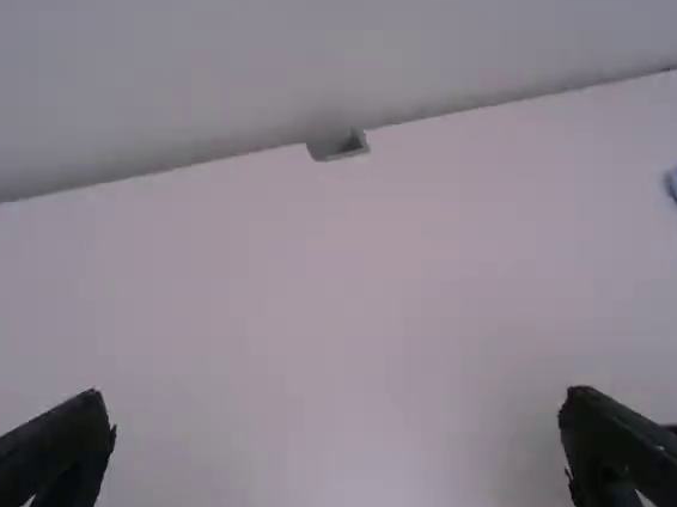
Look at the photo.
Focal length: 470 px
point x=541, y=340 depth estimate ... 41.3 cm
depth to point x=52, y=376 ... 33.7 cm
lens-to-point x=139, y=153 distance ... 45.1 cm
